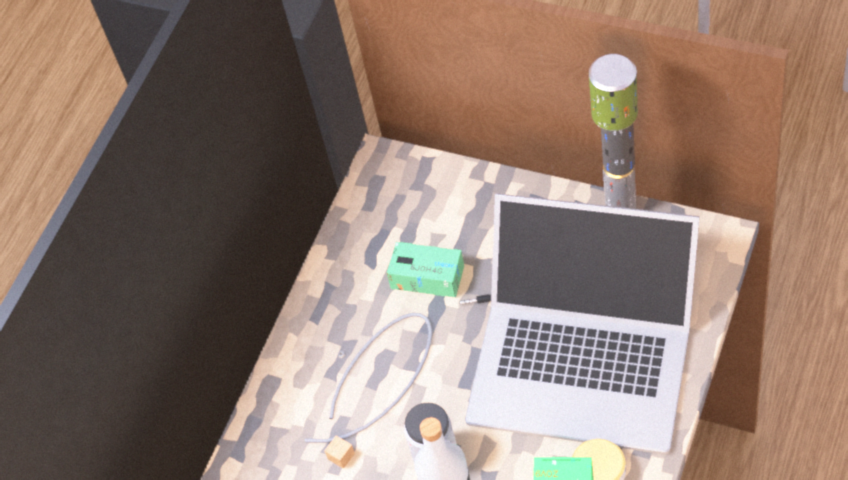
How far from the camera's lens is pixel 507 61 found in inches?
110.97

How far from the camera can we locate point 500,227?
8.927 ft

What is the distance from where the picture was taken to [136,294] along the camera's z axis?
2549 millimetres

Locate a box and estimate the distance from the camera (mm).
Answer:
[425,269], 2794 mm

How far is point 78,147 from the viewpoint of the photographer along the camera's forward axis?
4.309 m

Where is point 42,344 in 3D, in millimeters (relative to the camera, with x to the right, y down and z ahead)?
(-536, 147, 2313)

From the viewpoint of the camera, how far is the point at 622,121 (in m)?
2.612

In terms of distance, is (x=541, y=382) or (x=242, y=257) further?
(x=242, y=257)

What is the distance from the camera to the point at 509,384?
106.13 inches

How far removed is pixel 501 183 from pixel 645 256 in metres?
0.367

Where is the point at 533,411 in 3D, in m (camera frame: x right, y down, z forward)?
(0.177, 0.278, 2.663)

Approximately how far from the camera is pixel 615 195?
279.6cm

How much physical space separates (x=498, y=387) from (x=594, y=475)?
0.764 ft

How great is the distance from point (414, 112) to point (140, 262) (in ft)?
2.349

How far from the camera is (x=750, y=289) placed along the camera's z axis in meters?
3.135

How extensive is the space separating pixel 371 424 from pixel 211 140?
53.2cm

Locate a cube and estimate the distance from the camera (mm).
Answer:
[339, 452], 2644 mm
